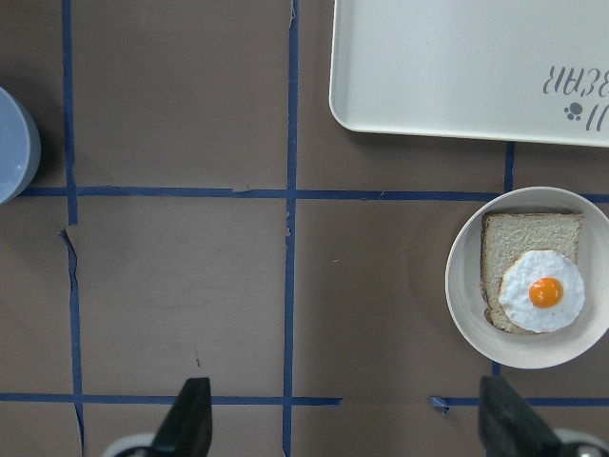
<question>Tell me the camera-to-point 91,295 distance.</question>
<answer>49.1 cm</answer>
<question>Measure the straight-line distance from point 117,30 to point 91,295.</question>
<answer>28.7 cm</answer>
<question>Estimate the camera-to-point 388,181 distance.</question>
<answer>48.5 cm</answer>
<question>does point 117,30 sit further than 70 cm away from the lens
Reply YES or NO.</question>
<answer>NO</answer>
